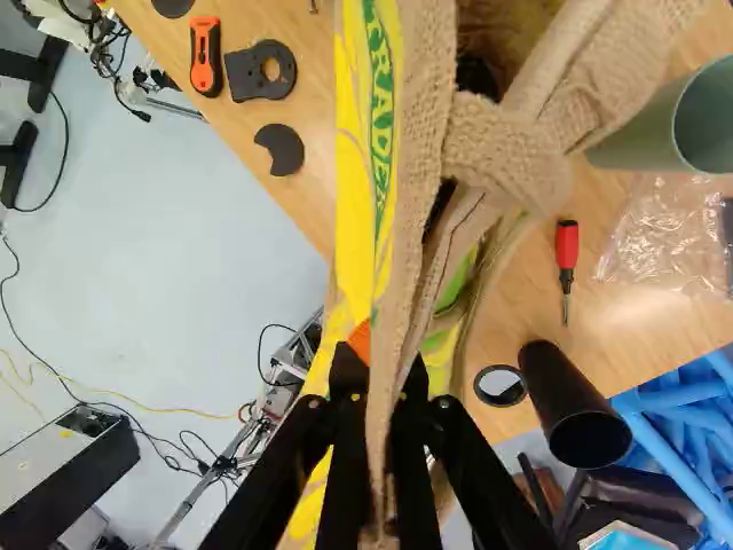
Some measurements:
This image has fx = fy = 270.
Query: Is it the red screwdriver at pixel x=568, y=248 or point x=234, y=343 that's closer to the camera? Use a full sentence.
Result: Of the red screwdriver at pixel x=568, y=248 and point x=234, y=343, the camera is closer to the red screwdriver at pixel x=568, y=248.
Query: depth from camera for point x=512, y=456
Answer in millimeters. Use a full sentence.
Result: Point x=512, y=456 sits 1441 mm from the camera.
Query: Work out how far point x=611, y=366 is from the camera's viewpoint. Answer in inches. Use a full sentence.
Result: Relative to the camera, point x=611, y=366 sits at a depth of 17.8 in.
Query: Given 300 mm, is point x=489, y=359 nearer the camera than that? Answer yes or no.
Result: No.
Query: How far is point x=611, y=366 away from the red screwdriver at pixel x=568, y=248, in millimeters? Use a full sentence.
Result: Point x=611, y=366 and the red screwdriver at pixel x=568, y=248 sit about 233 mm from each other.
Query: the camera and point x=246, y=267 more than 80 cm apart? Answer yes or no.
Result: Yes.
